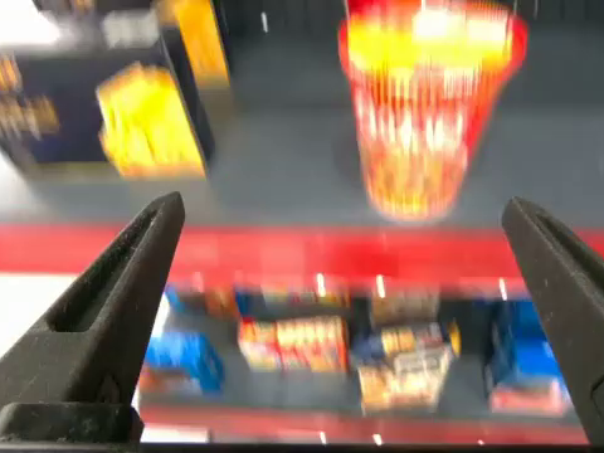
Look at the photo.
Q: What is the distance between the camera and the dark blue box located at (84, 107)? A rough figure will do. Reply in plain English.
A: The range from the camera to the dark blue box located at (84, 107) is 28 cm.
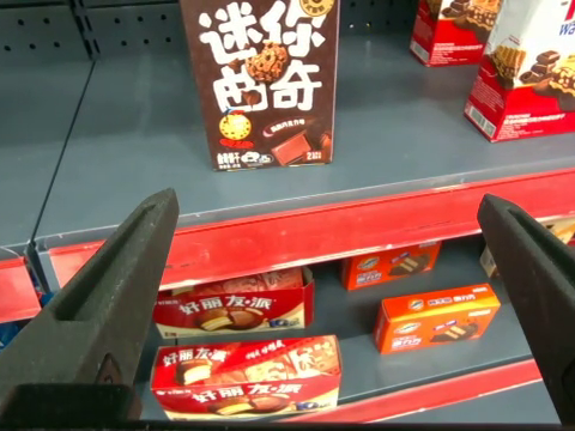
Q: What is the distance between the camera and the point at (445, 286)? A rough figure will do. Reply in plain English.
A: The range from the camera to the point at (445, 286) is 69 cm.
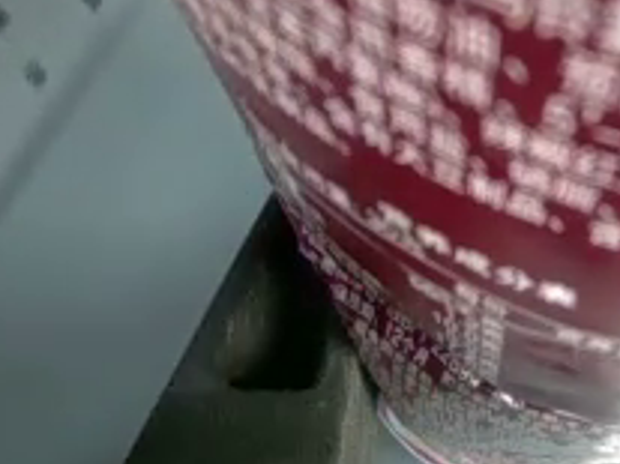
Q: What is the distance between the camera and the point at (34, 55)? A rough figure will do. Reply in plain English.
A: The range from the camera to the point at (34, 55) is 23 cm.
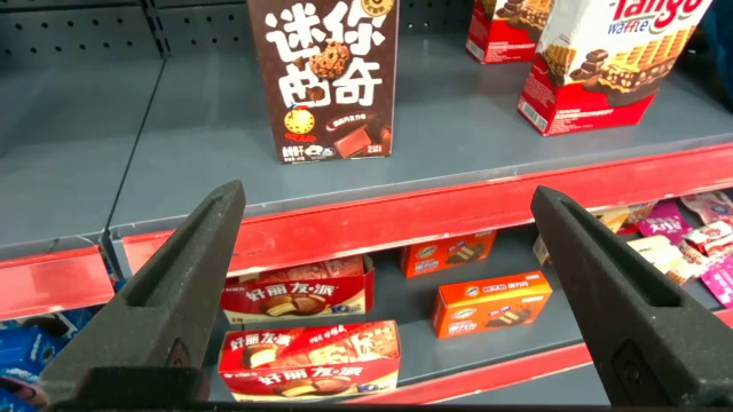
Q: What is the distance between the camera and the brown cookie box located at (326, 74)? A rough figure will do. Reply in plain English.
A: The range from the camera to the brown cookie box located at (326, 74) is 25 cm.
